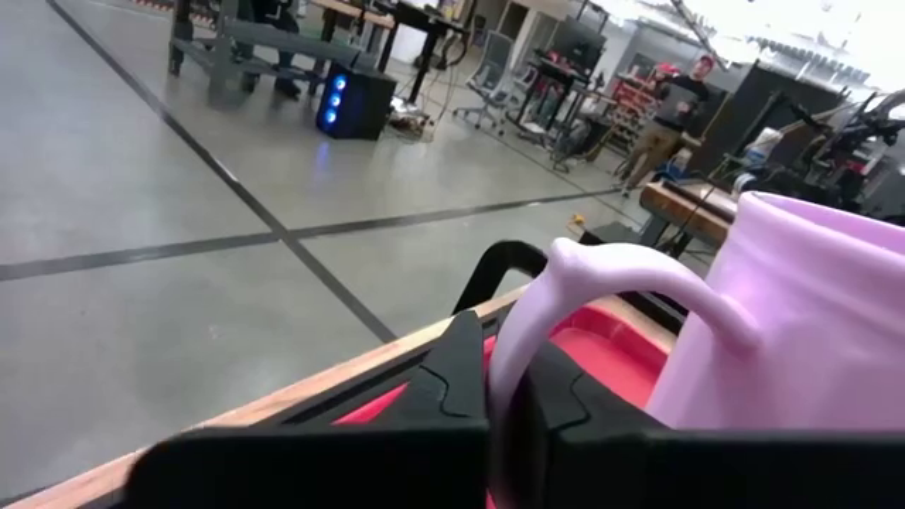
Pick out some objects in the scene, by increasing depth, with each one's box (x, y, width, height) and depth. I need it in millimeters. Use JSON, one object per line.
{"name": "red plastic tray", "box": [334, 307, 333, 117], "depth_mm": 464}
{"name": "wooden workbench", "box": [639, 182, 95, 65], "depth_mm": 1441}
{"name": "black computer tower", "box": [317, 62, 79, 78], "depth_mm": 3344}
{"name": "black monitor", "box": [550, 17, 57, 57], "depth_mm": 4945}
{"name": "black standing desk", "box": [506, 57, 82, 74], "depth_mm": 5016}
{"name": "gray office chair", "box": [452, 31, 61, 98], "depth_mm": 5159}
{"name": "gray office chair", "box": [513, 65, 26, 31], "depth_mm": 5212}

